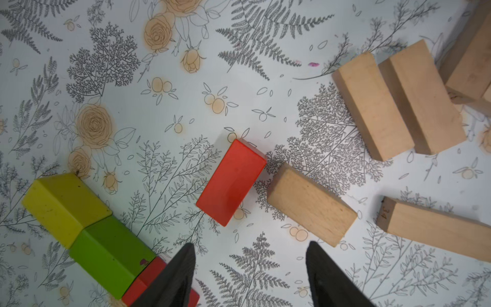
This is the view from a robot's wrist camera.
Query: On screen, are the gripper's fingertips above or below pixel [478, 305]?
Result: Above.
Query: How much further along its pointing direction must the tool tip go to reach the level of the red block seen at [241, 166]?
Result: 48 millimetres.
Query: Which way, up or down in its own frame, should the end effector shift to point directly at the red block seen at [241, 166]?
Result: Up.
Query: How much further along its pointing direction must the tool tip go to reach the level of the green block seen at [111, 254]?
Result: 33 millimetres.
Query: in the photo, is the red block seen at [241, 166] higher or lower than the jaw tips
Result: Higher.
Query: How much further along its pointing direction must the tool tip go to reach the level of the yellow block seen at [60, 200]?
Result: 54 millimetres.
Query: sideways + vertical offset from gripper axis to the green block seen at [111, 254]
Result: 118 millimetres left, then 52 millimetres down.
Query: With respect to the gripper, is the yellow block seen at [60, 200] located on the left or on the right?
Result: Left.
